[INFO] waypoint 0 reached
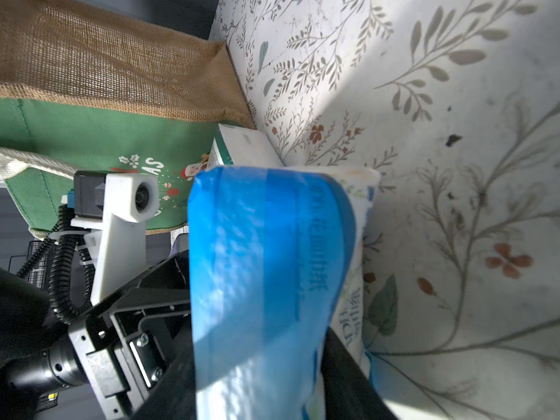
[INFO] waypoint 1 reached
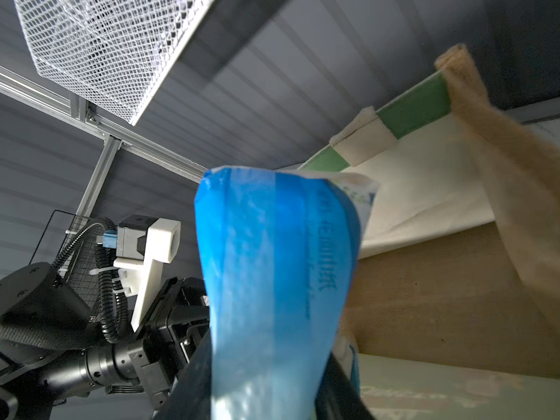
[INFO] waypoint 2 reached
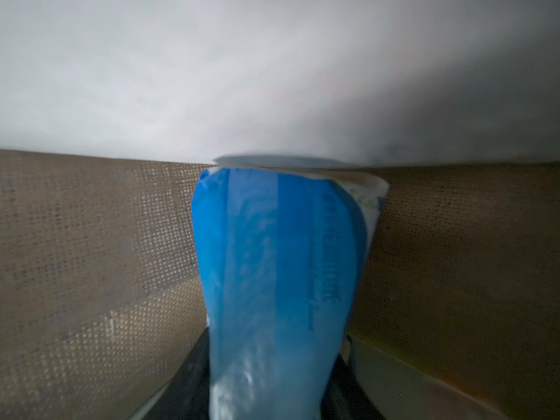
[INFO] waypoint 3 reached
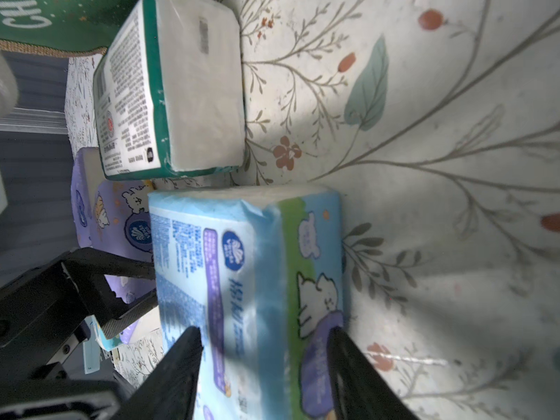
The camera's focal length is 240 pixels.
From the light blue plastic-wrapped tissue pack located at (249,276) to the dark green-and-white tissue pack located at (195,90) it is 3.8 inches.
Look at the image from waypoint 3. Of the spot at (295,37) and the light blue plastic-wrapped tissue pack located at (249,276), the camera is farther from the spot at (295,37).
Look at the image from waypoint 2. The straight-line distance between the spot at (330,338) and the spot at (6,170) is 4.6 inches.
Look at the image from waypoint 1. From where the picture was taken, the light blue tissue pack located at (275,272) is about 2.4 inches away.
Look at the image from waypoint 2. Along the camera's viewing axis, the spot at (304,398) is 2.3 inches out.
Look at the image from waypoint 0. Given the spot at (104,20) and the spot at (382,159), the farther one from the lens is the spot at (104,20).
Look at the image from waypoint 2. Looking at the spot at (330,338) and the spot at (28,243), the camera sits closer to the spot at (330,338).
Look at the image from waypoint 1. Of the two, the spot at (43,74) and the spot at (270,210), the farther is the spot at (43,74).
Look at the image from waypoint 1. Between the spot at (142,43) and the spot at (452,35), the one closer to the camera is the spot at (142,43).
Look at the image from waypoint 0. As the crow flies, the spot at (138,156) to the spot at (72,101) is 2.9 inches.
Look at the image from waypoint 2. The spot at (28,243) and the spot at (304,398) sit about 4.3 inches from each other.
